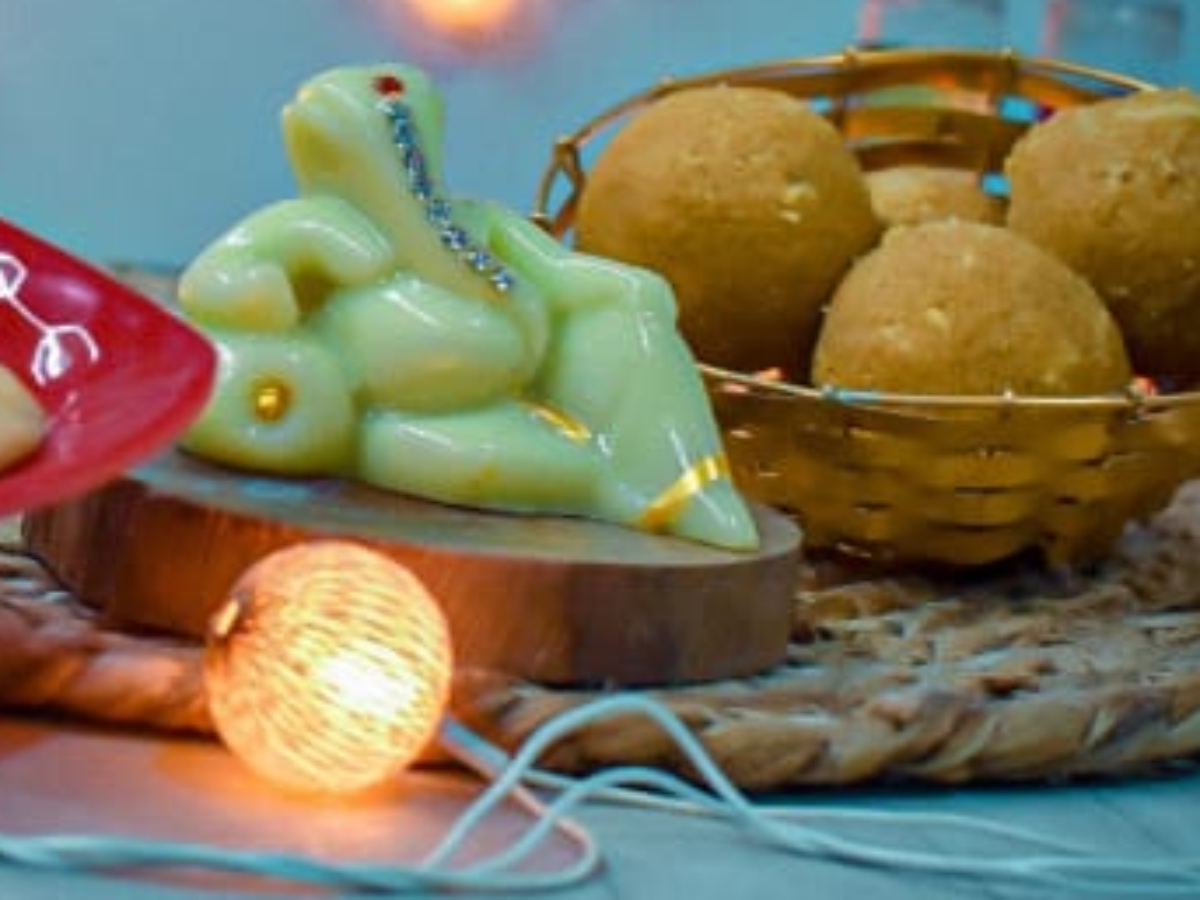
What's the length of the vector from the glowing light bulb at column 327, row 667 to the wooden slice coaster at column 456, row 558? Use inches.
about 1.8 inches
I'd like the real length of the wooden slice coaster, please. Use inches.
about 4.5 inches
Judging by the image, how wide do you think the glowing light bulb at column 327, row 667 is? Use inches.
about 1.3 inches
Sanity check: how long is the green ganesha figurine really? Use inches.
about 3.6 inches
